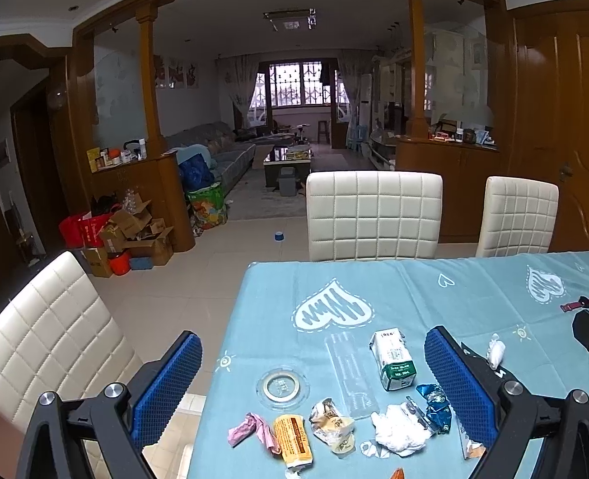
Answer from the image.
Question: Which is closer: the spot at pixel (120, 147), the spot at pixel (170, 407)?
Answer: The spot at pixel (170, 407).

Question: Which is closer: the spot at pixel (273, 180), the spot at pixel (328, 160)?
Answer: The spot at pixel (273, 180).

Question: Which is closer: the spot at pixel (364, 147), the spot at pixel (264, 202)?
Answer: The spot at pixel (264, 202).

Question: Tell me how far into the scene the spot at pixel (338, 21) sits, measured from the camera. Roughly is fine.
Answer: 10 feet.

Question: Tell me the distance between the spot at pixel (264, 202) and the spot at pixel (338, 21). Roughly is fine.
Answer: 10 feet.

